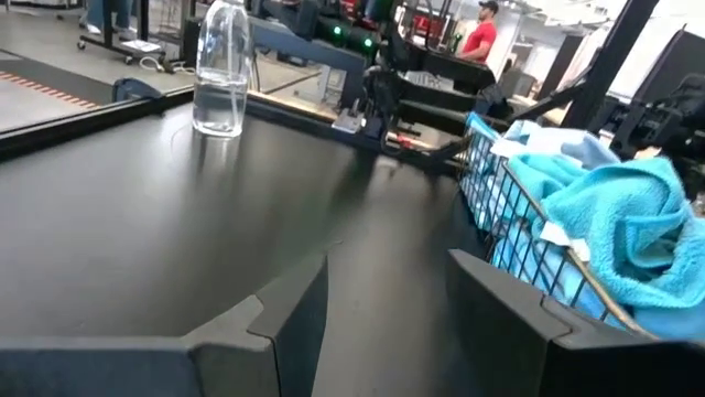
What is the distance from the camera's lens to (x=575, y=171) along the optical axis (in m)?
0.381

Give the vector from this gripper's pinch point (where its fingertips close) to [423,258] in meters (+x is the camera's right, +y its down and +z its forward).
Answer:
(0.069, 0.047, 0.305)

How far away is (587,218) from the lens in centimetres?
24.6

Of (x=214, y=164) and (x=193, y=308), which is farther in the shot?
(x=214, y=164)

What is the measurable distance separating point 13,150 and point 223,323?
0.471m

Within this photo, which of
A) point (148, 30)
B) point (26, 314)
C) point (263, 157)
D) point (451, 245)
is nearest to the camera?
point (26, 314)

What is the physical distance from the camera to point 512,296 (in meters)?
0.074

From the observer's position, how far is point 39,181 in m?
0.346

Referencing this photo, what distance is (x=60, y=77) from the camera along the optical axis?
109.73 inches

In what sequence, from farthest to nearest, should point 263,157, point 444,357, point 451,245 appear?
point 263,157, point 451,245, point 444,357

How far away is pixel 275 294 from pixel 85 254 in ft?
0.949

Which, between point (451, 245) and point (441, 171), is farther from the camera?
point (441, 171)

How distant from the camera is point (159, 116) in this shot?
0.569 meters

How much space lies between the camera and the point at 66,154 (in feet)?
1.312

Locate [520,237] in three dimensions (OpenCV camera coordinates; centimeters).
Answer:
(15.8, 3.4, 34.1)

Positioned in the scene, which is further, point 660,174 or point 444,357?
point 444,357

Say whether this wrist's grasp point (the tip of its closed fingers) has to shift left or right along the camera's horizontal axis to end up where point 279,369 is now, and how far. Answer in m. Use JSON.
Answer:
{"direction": "left", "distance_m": 0.023}

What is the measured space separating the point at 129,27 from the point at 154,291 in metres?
4.941

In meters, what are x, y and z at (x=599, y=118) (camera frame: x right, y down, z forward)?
(0.450, -0.153, 0.651)

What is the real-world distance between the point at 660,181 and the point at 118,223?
1.404 ft

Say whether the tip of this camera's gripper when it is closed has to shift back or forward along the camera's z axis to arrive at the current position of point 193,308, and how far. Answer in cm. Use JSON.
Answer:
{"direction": "forward", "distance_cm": 15.7}

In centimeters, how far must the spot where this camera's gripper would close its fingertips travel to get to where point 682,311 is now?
19.7

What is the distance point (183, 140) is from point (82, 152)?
129 mm

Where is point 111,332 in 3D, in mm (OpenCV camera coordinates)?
(-160, 86, 231)

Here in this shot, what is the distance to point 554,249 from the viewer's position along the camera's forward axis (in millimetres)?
262

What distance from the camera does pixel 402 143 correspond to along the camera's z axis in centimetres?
74.4

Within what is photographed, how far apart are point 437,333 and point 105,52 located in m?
4.632
